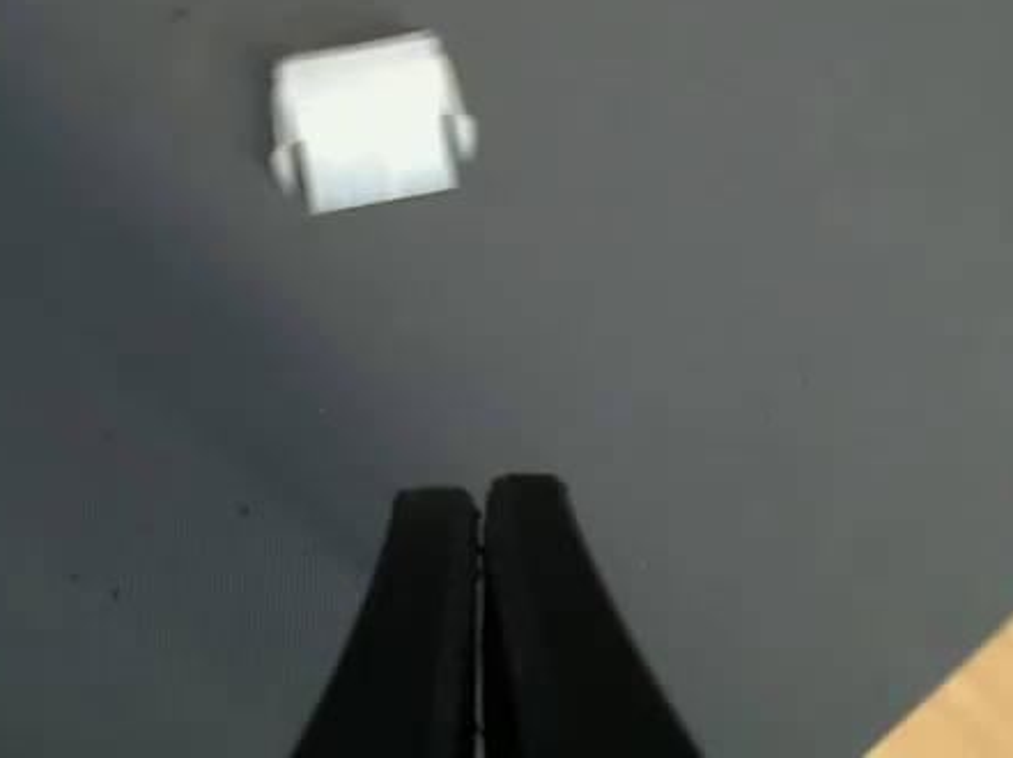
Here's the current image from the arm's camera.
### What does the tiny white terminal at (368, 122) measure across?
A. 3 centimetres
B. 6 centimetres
A

